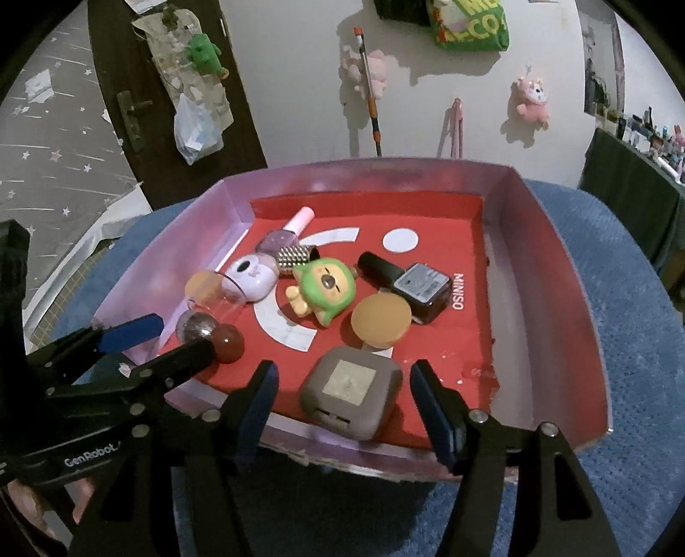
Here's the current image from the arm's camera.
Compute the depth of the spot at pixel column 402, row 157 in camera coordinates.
Somewhere near 0.207 m.
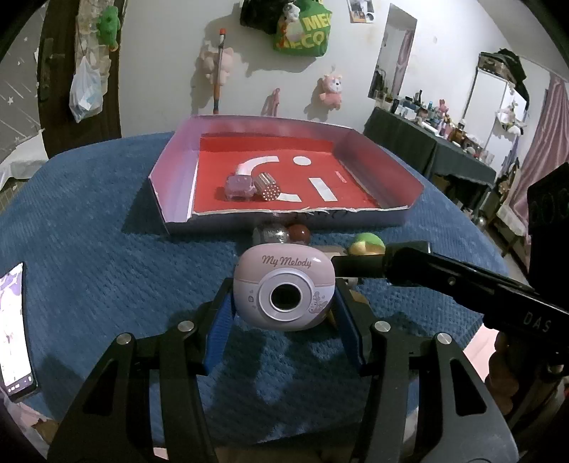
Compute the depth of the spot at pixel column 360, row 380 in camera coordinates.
Somewhere near 0.129 m.
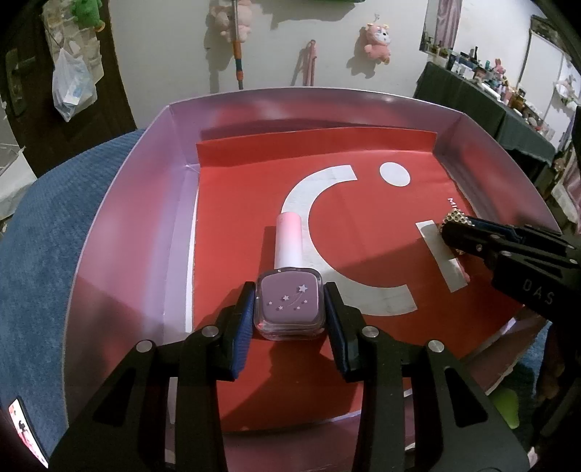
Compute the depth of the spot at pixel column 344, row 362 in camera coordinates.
Somewhere near 0.068 m.
